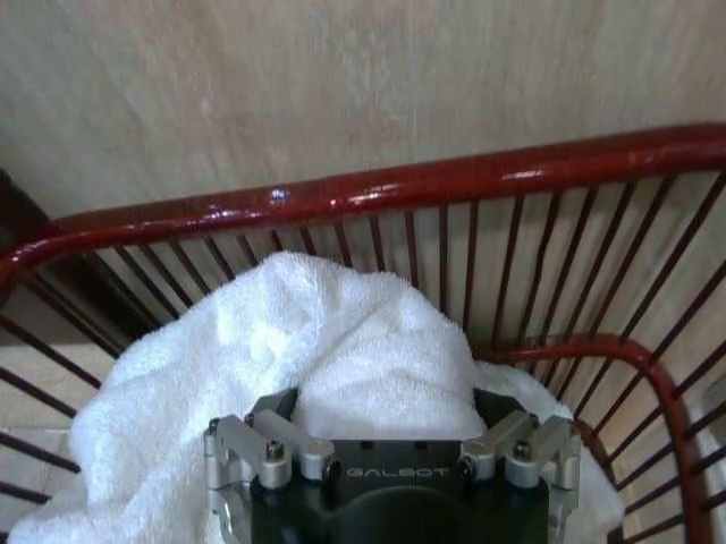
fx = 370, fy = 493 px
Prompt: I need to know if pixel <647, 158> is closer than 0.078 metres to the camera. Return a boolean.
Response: false

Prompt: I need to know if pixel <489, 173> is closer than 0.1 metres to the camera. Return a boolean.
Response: false

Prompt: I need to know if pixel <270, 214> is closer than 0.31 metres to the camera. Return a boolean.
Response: true

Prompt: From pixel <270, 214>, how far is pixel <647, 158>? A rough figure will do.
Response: 0.21 metres

